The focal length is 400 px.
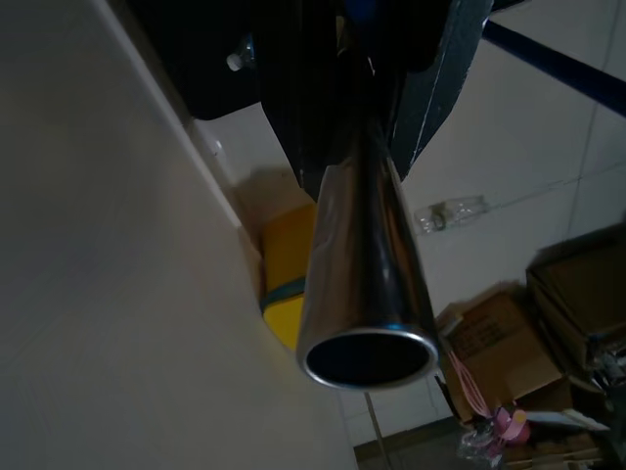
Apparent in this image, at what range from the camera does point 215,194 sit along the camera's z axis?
77.4 cm

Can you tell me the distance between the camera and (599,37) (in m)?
0.809

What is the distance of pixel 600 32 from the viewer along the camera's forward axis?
808 mm

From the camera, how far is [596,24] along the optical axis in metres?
0.806

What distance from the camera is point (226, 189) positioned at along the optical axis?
0.821 metres

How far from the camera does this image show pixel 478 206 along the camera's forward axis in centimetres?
96.0
